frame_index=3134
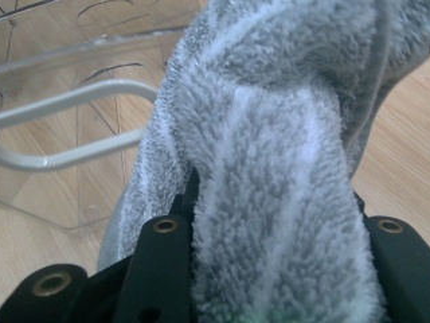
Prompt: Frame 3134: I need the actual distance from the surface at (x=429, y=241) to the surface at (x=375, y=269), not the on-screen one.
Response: Just about 16.3 cm.

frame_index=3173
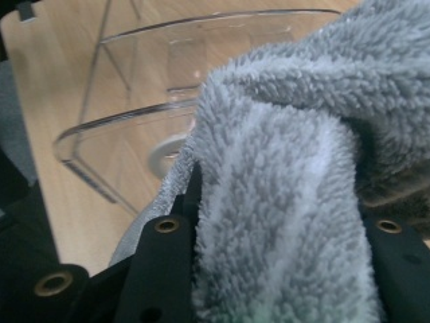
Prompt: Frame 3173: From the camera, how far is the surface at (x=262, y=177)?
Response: Somewhere near 7.1 cm.

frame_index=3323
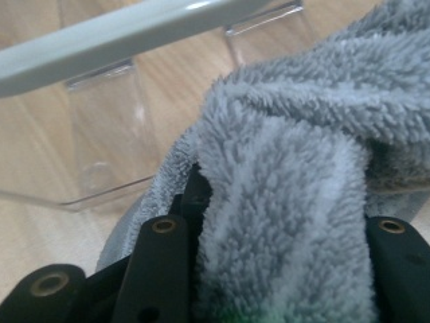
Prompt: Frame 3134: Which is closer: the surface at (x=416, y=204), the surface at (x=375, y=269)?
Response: the surface at (x=375, y=269)

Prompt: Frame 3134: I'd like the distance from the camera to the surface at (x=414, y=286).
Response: That's 5.2 cm.

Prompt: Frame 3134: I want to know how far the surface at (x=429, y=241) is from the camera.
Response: I'd estimate 18.3 cm.

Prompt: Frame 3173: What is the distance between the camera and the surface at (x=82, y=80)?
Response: 34.0 cm from the camera.

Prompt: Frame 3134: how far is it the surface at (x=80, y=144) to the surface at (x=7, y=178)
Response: About 7.1 cm.

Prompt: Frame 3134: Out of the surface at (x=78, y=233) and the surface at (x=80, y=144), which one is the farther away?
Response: The surface at (x=80, y=144) is deeper.

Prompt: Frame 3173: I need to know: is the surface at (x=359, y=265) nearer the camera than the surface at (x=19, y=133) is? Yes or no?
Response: Yes.

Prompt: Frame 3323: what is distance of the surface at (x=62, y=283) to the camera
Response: I'd estimate 6.1 cm.

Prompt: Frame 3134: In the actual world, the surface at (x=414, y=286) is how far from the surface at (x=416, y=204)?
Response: Straight line: 17.7 cm.

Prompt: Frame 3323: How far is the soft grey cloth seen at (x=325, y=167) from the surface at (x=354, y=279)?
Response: Somewhere around 2.5 cm.

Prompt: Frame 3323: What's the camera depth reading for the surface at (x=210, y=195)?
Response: Roughly 8.0 cm.

